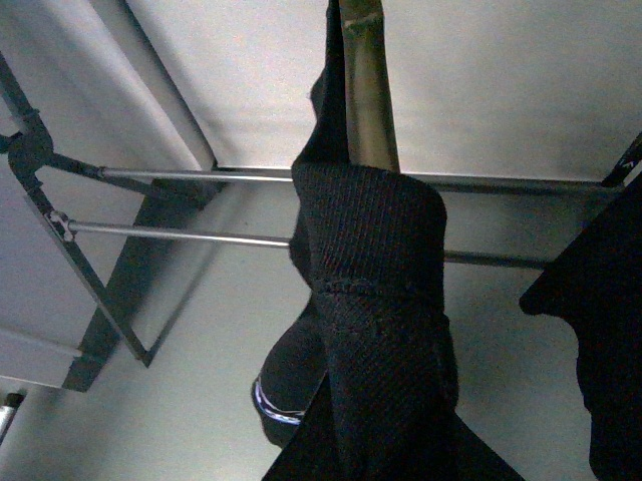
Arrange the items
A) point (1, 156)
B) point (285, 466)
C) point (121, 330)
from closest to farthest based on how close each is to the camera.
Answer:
point (285, 466) < point (1, 156) < point (121, 330)

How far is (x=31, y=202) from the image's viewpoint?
88.7 centimetres

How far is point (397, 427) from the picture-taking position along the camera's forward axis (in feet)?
0.205

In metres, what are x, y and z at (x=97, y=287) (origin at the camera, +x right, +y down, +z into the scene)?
(-0.611, 0.114, 1.085)

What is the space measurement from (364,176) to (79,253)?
1.135 metres

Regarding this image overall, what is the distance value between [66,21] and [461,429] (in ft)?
4.508

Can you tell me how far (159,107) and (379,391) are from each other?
4.700ft

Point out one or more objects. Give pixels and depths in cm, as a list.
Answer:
- shirt (376,302): 6.5 cm

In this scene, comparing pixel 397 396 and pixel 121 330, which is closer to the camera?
pixel 397 396

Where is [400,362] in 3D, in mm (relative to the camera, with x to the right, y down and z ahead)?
(13, 19, 64)

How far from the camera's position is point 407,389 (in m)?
0.064

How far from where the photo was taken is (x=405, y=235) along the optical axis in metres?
0.068

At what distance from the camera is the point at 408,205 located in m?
0.069

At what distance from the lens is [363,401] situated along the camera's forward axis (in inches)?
2.50

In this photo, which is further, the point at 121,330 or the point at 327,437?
the point at 121,330

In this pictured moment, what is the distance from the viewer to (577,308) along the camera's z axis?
28.89 inches

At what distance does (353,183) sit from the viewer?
0.229ft
